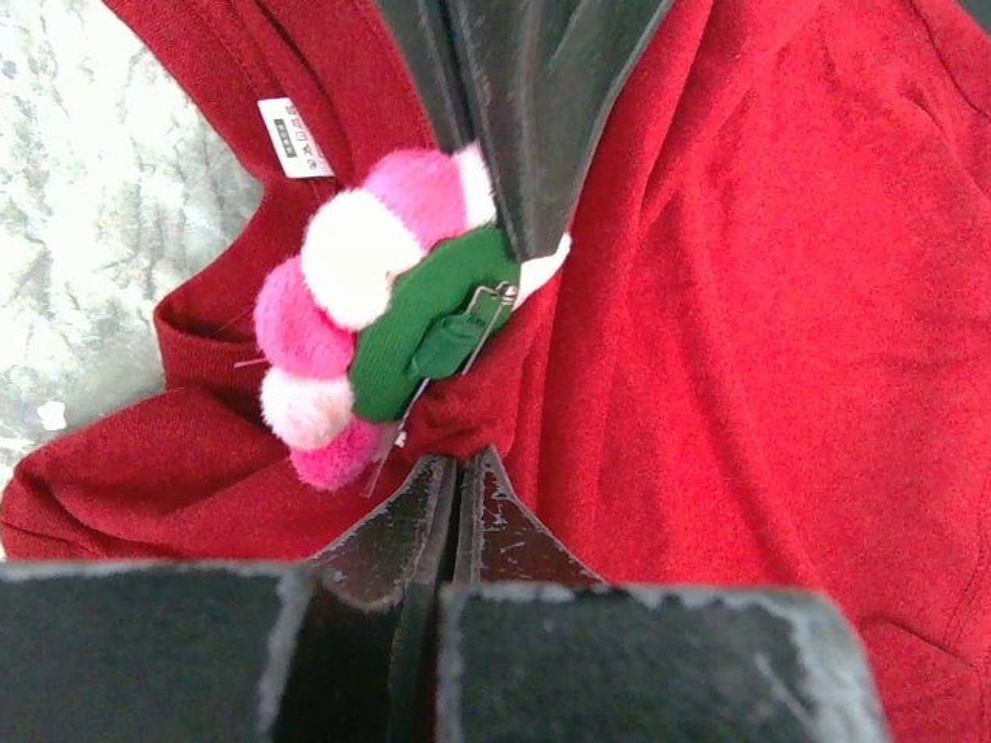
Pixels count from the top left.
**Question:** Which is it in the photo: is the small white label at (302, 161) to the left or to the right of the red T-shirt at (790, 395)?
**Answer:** left

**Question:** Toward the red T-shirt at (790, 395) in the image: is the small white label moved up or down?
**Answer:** down

